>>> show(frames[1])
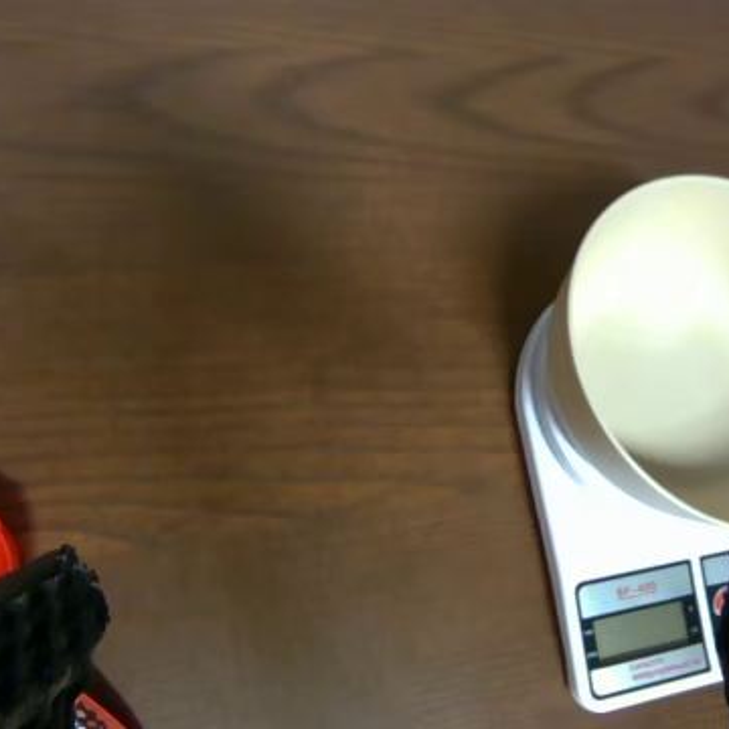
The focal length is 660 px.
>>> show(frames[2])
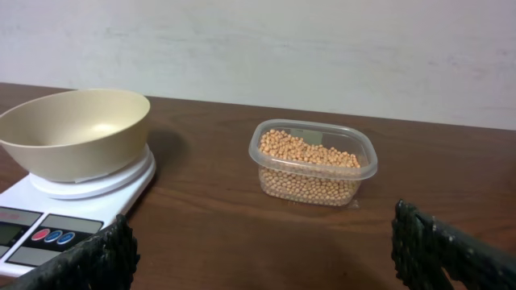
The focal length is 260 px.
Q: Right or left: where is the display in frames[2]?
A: Left
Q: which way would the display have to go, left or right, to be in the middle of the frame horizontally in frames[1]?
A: Left
